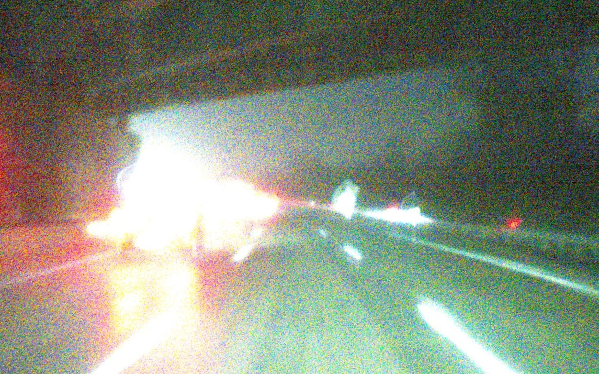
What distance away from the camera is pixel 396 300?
12.1m

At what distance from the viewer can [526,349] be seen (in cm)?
810

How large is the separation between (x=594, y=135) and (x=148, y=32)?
35.7 m

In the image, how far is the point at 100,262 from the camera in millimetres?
18663

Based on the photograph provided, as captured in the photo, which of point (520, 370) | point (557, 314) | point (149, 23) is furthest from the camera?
point (149, 23)

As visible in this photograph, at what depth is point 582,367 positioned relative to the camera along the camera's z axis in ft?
23.8

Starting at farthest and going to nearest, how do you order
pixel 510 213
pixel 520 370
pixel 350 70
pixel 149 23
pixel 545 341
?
pixel 510 213 > pixel 149 23 > pixel 350 70 > pixel 545 341 > pixel 520 370

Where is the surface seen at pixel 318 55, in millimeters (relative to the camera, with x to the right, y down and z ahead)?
(557, -3601, 22221)

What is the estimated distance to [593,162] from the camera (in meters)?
50.3

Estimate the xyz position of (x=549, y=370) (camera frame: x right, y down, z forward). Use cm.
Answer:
(235, 165, 711)

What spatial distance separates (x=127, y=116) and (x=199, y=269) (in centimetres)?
1819

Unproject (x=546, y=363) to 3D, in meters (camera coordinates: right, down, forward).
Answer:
(2.40, 1.64, 7.35)

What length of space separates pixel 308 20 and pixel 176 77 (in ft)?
48.1

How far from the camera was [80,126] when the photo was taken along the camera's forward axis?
2604cm

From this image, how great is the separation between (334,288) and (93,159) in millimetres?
16410

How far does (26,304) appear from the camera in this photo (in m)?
11.4

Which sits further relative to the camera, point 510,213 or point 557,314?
point 510,213

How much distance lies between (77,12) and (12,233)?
5580mm

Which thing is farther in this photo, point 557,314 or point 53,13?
point 53,13

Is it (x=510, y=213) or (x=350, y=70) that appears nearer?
(x=350, y=70)

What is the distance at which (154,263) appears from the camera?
18.6m

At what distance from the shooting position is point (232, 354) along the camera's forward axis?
779 centimetres

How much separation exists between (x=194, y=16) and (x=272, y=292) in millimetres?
9437
